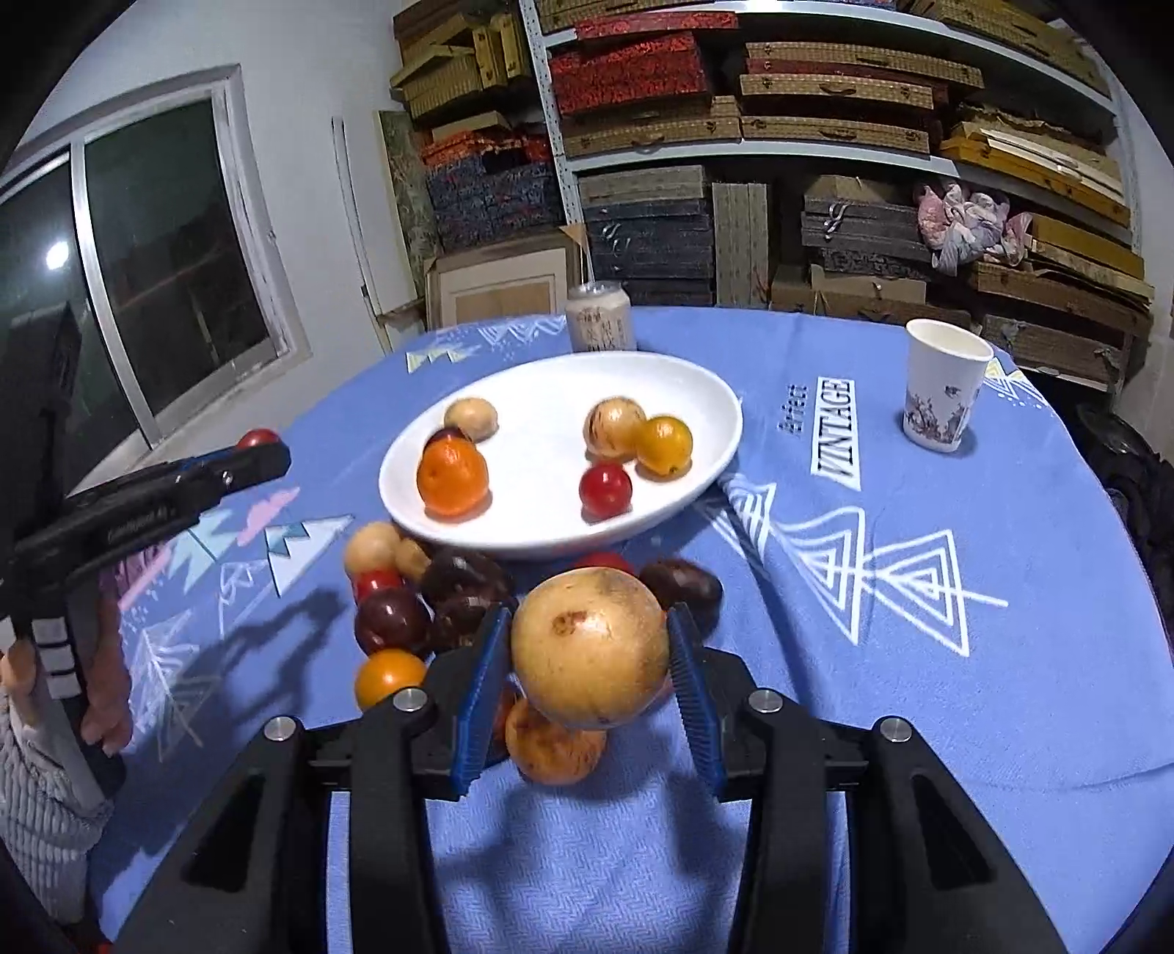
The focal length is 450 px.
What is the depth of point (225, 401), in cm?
99.8
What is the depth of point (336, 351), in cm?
129.2
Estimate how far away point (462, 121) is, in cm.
118.5
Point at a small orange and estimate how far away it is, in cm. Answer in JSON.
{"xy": [454, 472], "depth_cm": 26.2}
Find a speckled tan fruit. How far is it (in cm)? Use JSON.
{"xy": [588, 641], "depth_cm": 10.3}
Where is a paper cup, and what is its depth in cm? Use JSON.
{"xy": [947, 359], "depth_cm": 21.9}
